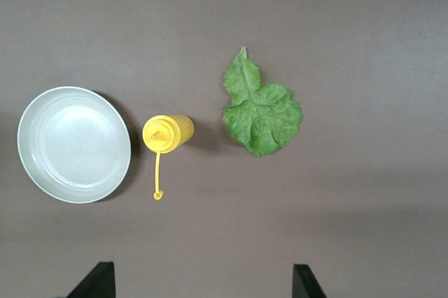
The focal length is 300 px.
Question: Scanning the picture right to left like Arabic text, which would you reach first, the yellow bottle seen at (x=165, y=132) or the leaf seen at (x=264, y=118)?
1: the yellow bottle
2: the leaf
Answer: 2

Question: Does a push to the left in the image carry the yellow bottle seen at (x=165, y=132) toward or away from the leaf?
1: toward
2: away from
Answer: 2

